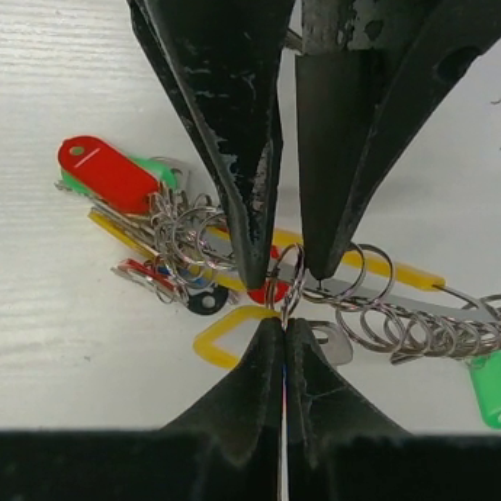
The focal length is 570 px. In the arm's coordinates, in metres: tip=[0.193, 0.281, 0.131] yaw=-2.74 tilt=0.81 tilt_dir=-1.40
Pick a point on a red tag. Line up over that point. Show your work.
Red tag: at (124, 183)
Where the gripper would land: (226, 273)
Error right in the picture: about -0.045 m
Error up in the picture: about 0.041 m
Picture right, in the arm's axes = (cos(yaw), sin(yaw)) = (cos(-2.74), sin(-2.74)) = (-0.920, -0.391)
Picture up, in the arm's axes = (-sin(yaw), cos(yaw)) = (0.391, -0.920)
Move = error right * picture right + error up * picture up = -0.045 * (-0.920, -0.391) + 0.041 * (0.391, -0.920) = (0.057, -0.020) m
Target = tip + move = (0.193, 0.281) + (0.057, -0.020) = (0.250, 0.261) m
Length of the move = sqrt(0.057^2 + (-0.020)^2) = 0.060 m
Lined up before the move (within 0.02 m)? 0.060 >= 0.02, so no
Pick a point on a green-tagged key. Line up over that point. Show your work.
Green-tagged key: at (491, 379)
Where the gripper would land: (226, 273)
Error right in the picture: about 0.141 m
Error up in the picture: about -0.061 m
Picture right, in the arm's axes = (cos(yaw), sin(yaw)) = (cos(-2.74), sin(-2.74)) = (-0.920, -0.391)
Picture up, in the arm's axes = (-sin(yaw), cos(yaw)) = (0.391, -0.920)
Move = error right * picture right + error up * picture up = 0.141 * (-0.920, -0.391) + (-0.061) * (0.391, -0.920) = (-0.154, 0.001) m
Target = tip + move = (0.193, 0.281) + (-0.154, 0.001) = (0.039, 0.282) m
Length of the move = sqrt((-0.154)^2 + 0.001^2) = 0.154 m
Lined up before the move (within 0.02 m)? 0.154 >= 0.02, so no
